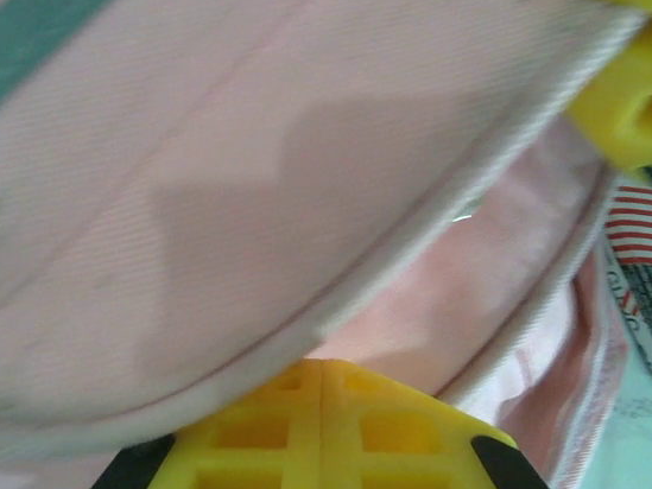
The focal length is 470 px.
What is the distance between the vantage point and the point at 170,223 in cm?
6.0

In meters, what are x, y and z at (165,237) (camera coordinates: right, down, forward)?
(-0.021, -0.001, 0.060)

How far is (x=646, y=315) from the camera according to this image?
27.5 centimetres

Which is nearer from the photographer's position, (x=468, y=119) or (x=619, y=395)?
(x=468, y=119)

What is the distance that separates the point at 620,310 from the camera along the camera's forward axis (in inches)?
11.47

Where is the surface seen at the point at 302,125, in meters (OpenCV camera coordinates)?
(-0.003, -0.015, 0.058)

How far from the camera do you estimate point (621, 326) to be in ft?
0.953

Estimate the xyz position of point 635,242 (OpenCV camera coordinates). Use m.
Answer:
(0.189, -0.001, 0.283)

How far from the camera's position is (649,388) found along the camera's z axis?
27.8cm

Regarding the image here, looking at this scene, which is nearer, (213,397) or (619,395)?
(213,397)

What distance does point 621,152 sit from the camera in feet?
0.235

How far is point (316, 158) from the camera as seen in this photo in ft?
0.190

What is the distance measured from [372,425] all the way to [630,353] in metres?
0.280

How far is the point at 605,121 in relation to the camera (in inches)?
2.69

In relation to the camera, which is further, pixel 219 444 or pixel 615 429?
pixel 615 429

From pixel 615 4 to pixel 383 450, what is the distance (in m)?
0.067

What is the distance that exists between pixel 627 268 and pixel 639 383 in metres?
0.068

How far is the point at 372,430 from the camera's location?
71 mm

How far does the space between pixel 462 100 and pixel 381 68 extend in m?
0.011

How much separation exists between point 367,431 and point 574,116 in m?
0.057

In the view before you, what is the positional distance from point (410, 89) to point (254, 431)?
0.177ft
